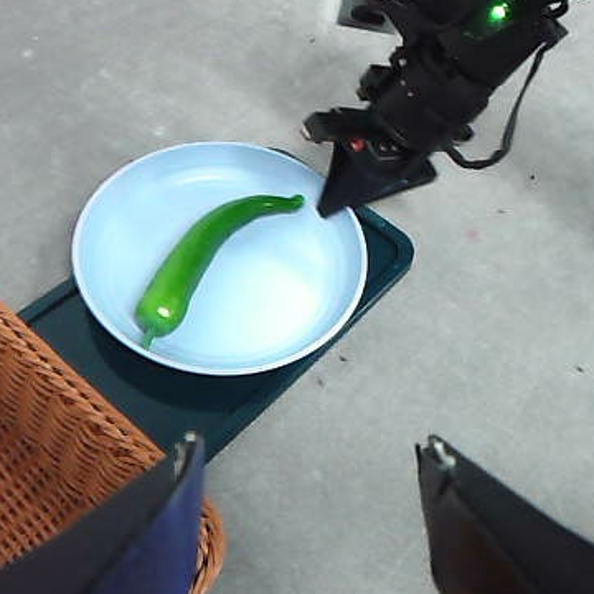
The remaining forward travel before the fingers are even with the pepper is 390 millimeters.
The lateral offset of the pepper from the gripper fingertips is 76 millimeters left.
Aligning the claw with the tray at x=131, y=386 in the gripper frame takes 117 millimeters left and 141 millimeters down.
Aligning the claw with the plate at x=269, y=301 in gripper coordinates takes 32 millimeters left and 106 millimeters down.
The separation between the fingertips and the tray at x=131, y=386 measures 365 millimeters.
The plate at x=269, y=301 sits 397 millimeters from the gripper's fingertips.
